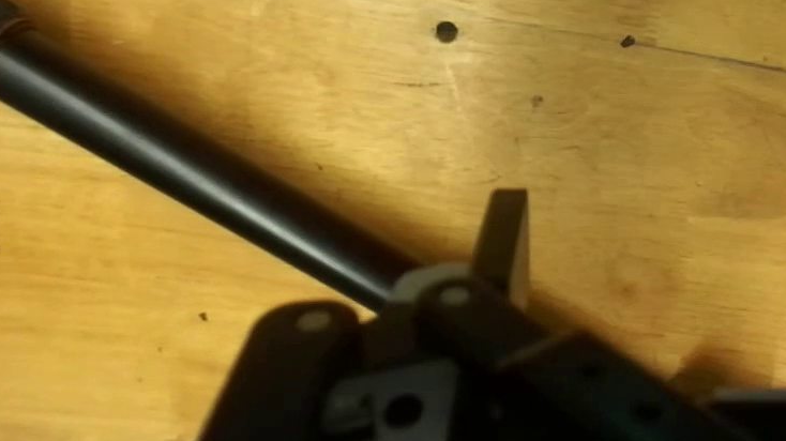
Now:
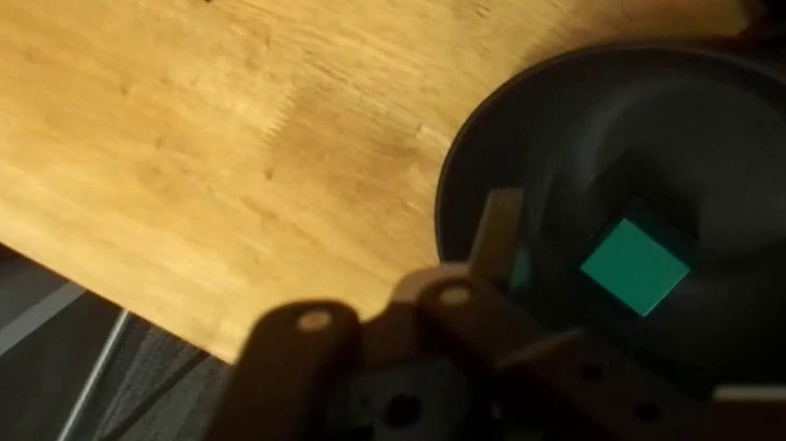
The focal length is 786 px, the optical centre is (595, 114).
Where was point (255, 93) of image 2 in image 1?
out of view
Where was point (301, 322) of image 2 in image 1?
on the gripper
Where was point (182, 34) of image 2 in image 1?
out of view
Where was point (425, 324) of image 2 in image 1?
on the gripper
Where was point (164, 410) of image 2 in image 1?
out of view
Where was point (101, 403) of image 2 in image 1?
out of view
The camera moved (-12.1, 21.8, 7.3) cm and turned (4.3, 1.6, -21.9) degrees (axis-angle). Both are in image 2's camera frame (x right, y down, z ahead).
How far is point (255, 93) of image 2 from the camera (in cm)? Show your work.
Same point in image 1: out of view, so can't triangulate
Depth by eye ≈ 32.8 cm
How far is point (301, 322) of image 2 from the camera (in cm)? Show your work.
Same point in image 1: it moves with the camera, so can't triangulate
Depth by eye ≈ 10.5 cm
